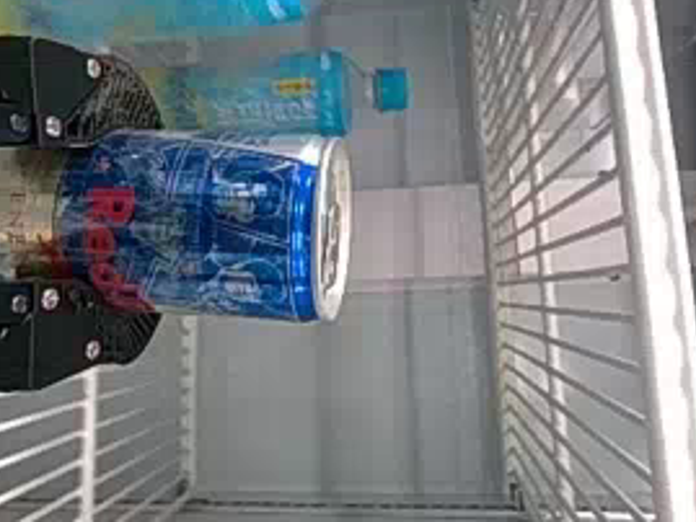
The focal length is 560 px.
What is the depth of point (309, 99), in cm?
38.6
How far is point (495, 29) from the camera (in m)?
0.441
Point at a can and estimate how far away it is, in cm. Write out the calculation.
Position in the image: (195, 220)
Endpoints: (107, 299), (113, 136)
Span in the image = √((113 − 107)² + (299 − 136)²) = 163 px
True span ≈ 4.3 cm
Depth = focal length × true span ÷ span in the image = 560 × 4.3 ÷ 163 = 14.8 cm
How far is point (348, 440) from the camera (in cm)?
49.9
